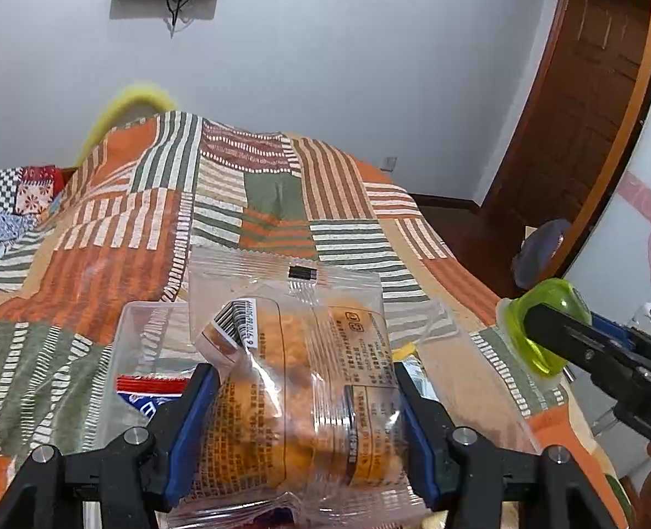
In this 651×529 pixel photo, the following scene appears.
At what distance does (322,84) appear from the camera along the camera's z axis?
1383 mm

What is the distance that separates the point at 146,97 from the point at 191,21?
36.1cm

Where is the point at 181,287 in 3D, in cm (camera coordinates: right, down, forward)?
(-16.0, 2.5, 35.3)

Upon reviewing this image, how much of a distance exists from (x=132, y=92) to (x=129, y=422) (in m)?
1.377

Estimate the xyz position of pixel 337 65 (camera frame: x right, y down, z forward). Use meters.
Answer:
(0.065, -0.899, 1.338)

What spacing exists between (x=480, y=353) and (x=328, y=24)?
1.427 meters

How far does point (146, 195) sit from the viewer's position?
1.382 feet

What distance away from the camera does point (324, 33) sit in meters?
1.216

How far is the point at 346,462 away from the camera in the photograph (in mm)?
85

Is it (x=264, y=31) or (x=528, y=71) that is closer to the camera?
(x=264, y=31)

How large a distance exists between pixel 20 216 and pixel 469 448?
927 millimetres

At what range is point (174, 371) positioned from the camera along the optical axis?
0.245 m

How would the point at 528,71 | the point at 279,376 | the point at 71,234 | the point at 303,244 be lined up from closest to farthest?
the point at 279,376 → the point at 71,234 → the point at 303,244 → the point at 528,71

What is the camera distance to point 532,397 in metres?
0.278

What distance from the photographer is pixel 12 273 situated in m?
0.296

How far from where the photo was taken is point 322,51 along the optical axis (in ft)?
4.170

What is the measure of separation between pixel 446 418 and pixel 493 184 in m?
2.361

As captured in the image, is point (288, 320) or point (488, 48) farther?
point (488, 48)

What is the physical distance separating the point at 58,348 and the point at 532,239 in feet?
6.315

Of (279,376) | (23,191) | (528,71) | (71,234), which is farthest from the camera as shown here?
(528,71)

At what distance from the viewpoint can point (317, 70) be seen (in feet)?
4.358

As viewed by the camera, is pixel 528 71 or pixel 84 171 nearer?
pixel 84 171

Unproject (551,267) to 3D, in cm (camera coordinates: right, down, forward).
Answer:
(90.9, 0.0, 113.7)
